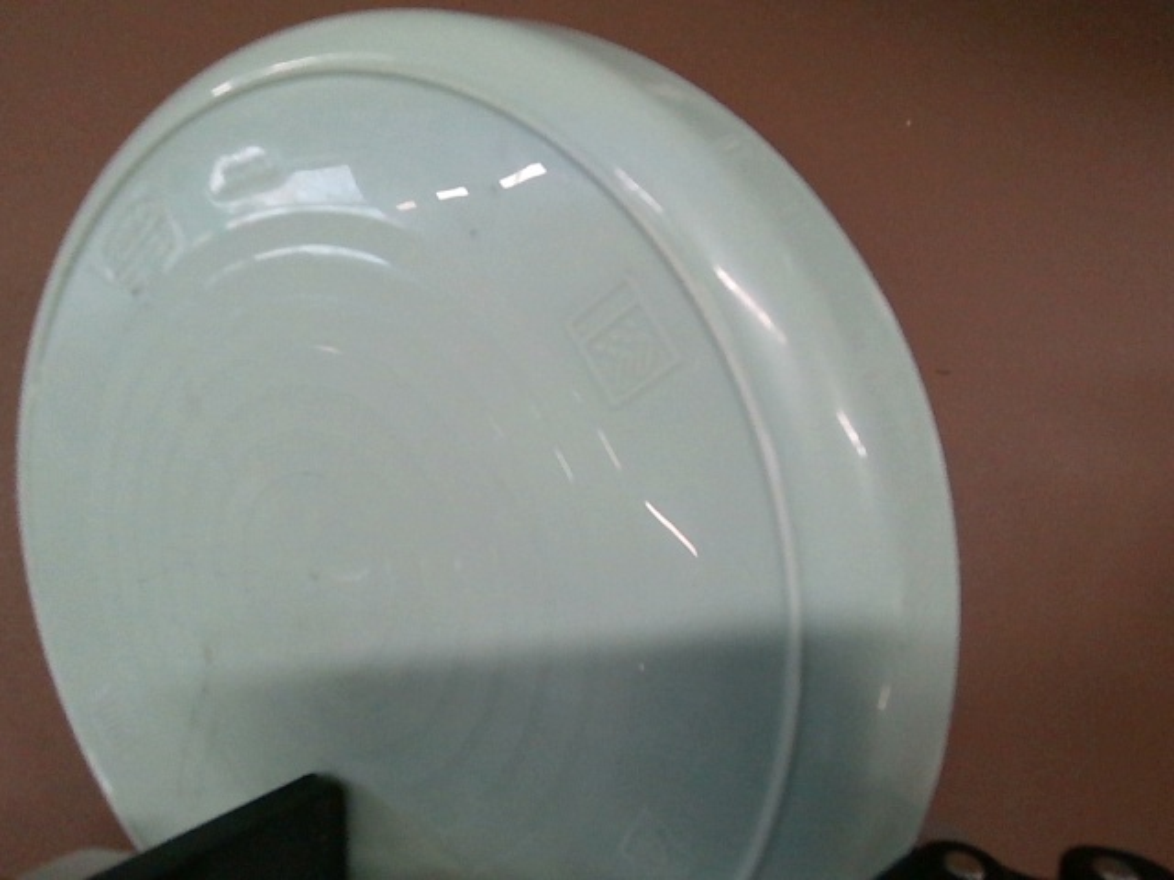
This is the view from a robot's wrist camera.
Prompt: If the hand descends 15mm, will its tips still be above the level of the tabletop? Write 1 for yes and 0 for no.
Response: 1

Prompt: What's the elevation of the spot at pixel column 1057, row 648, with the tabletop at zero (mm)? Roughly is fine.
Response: 0

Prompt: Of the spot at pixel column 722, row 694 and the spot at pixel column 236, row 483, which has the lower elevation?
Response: spot at pixel column 236, row 483

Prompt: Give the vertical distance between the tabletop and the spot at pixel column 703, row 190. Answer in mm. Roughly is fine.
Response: 125

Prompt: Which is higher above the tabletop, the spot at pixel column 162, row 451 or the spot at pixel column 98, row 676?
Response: spot at pixel column 162, row 451

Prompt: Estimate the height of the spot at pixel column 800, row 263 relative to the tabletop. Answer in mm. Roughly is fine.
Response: 125

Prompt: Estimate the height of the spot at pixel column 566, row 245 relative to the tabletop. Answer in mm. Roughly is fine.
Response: 115

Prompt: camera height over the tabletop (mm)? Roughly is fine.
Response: 202

